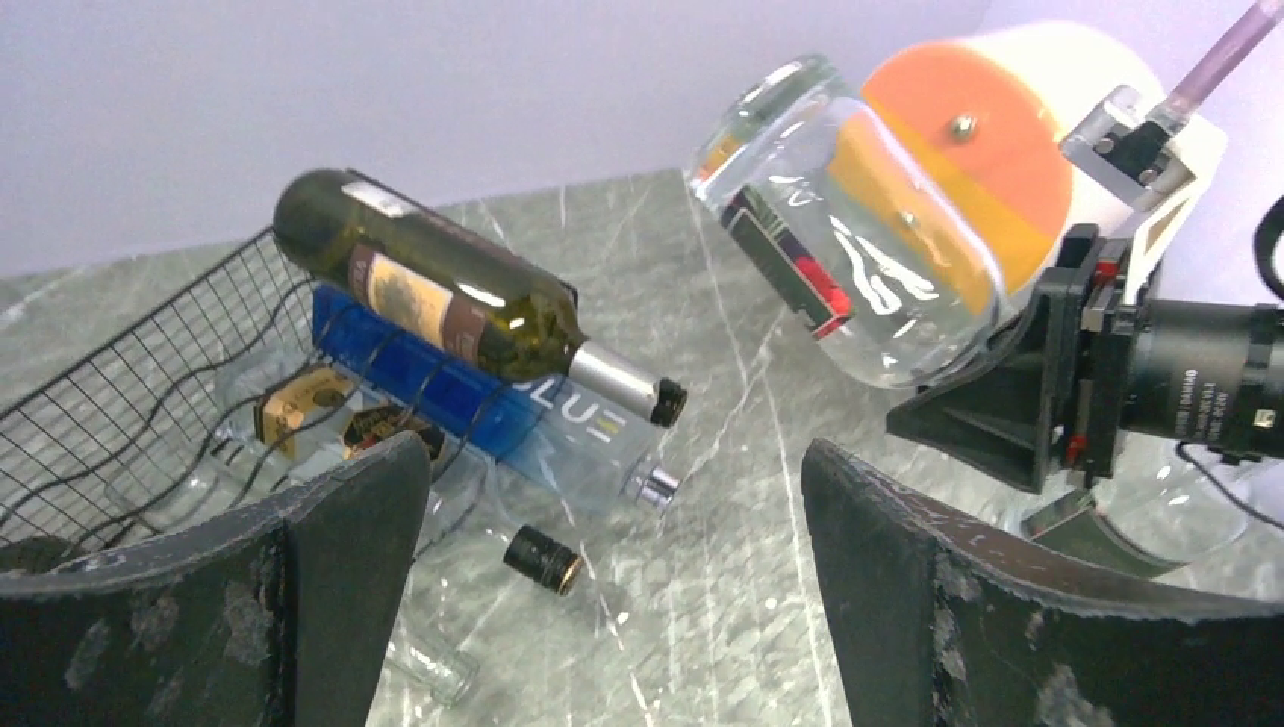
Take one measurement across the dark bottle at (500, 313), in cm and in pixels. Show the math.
Physical span ≈ 29.4 cm
Opposite edges: (280, 195), (681, 410)
Span in the image = √((681 − 280)² + (410 − 195)²) = 455 px
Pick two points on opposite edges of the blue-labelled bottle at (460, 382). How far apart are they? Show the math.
Physical span ≈ 31.2 cm
Opposite edges: (313, 303), (673, 497)
Span in the image = √((673 − 313)² + (497 − 303)²) = 409 px
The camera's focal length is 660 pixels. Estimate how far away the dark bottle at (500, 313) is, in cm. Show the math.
Depth = focal length × physical span / span in the image = 660 × 29.4 / 455 = 42.6 cm
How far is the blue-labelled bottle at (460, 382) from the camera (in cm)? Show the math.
Depth = focal length × physical span / span in the image = 660 × 31.2 / 409 = 50.3 cm
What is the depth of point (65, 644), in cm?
5.4
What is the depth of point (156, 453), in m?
0.481
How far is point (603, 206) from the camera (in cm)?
71.4
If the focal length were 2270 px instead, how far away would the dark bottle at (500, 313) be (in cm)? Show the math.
Depth = focal length × physical span / span in the image = 2270 × 29.4 / 455 = 146.7 cm
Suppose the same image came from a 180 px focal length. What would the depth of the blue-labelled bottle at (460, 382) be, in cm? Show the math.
Depth = focal length × physical span / span in the image = 180 × 31.2 / 409 = 13.7 cm
